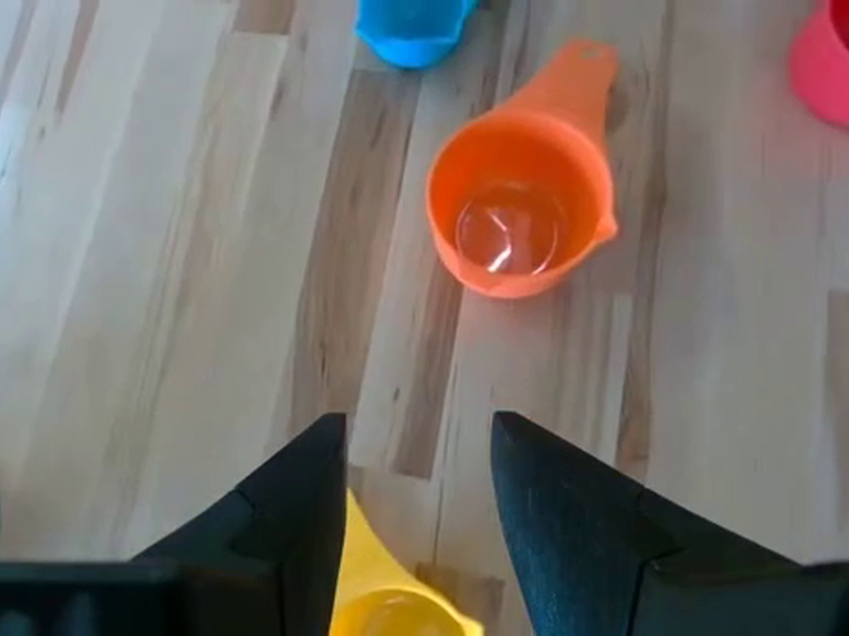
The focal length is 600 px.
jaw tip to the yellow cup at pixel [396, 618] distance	0.207 m.
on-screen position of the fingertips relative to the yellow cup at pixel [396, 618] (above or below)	Above.
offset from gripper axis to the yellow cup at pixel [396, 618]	0.001 m right, 0.166 m down.
